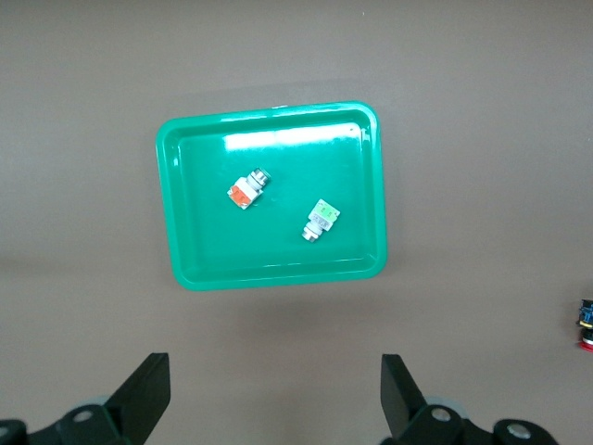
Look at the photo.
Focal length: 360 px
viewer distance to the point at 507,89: 53.3cm
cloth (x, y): Cloth not found
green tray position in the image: 272,270
